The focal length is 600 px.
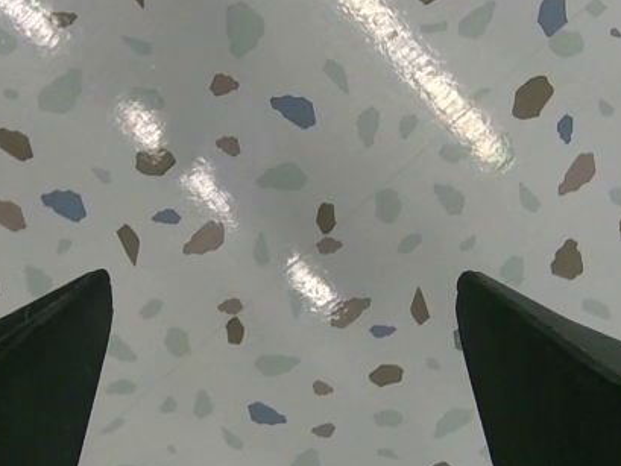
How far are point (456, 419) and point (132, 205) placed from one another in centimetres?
18.6

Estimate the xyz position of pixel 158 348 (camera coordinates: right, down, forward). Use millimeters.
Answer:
(-69, 52, 271)

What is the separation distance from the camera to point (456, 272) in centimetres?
27.0

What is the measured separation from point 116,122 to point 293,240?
88 millimetres

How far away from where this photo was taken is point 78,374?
12.4cm

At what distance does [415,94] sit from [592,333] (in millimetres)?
153

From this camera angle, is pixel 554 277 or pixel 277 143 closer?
pixel 277 143

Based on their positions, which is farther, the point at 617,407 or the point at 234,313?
the point at 234,313

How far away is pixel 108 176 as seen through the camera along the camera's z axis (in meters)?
0.242

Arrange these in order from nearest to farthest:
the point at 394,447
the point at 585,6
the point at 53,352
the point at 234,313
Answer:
1. the point at 53,352
2. the point at 585,6
3. the point at 234,313
4. the point at 394,447

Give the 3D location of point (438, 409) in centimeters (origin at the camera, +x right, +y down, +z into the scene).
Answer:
(6.2, 8.6, 29.6)

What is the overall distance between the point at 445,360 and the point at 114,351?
0.504ft

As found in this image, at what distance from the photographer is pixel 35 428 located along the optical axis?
104mm

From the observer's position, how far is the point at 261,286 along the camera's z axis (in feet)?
0.868

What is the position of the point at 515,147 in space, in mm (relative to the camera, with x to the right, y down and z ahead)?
(85, -36, 251)

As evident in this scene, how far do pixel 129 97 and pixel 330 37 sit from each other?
82 millimetres

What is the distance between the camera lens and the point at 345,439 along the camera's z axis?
11.72 inches

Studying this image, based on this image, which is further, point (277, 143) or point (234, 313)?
point (234, 313)

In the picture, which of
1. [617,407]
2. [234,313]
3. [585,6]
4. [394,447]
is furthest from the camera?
[394,447]

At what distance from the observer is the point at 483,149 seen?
0.250 metres

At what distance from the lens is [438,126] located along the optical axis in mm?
246

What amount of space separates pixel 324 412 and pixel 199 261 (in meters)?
0.097

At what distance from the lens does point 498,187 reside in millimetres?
257
